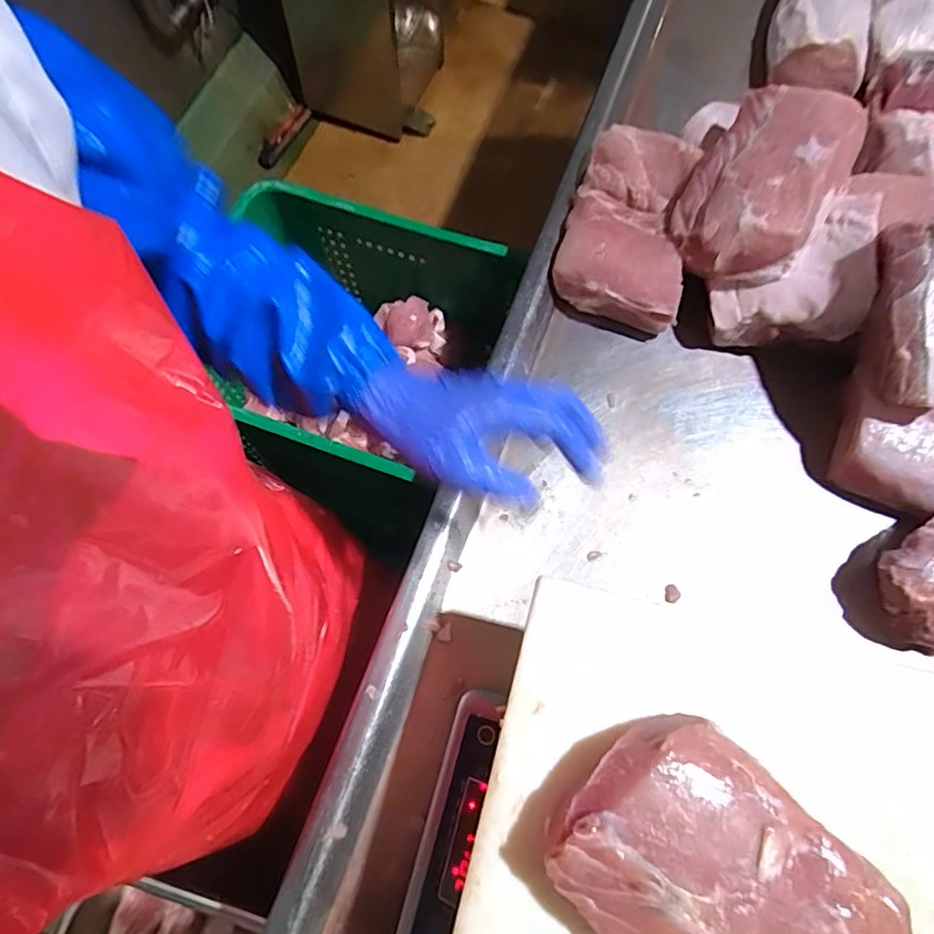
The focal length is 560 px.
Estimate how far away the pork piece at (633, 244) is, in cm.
62.5
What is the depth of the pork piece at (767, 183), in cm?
55.4
